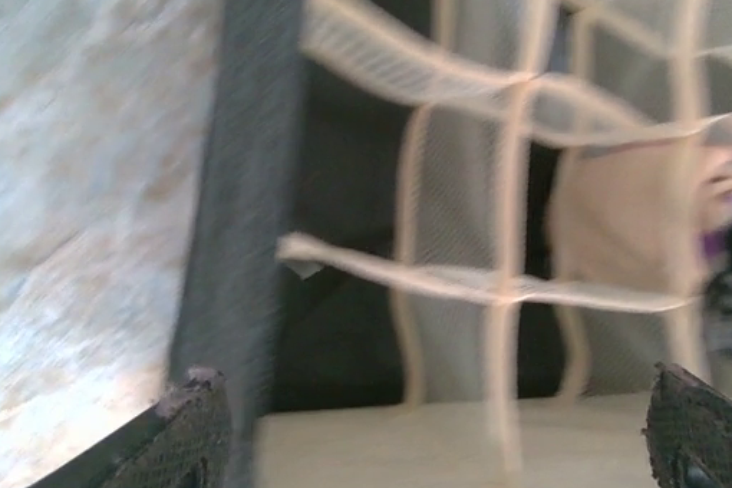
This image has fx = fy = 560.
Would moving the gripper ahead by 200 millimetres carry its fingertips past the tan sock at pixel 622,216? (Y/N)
Y.
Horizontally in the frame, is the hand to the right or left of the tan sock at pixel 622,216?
Left.
